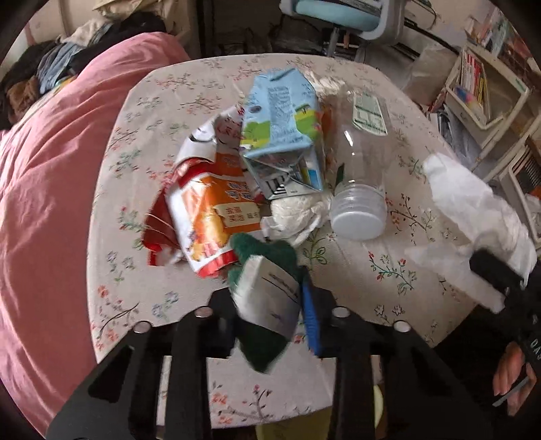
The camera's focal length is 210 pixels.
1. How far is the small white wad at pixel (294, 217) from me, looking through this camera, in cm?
I'd estimate 14.3 centimetres.
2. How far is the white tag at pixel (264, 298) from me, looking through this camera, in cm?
I'd estimate 8.8 centimetres.
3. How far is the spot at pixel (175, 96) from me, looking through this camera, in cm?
I'd estimate 23.0 centimetres.
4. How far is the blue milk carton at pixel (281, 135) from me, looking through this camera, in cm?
I'd estimate 12.0 centimetres.
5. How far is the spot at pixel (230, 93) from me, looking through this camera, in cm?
I'd estimate 23.7 centimetres.
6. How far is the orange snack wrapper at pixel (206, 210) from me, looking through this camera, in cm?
I'd estimate 12.3 centimetres.
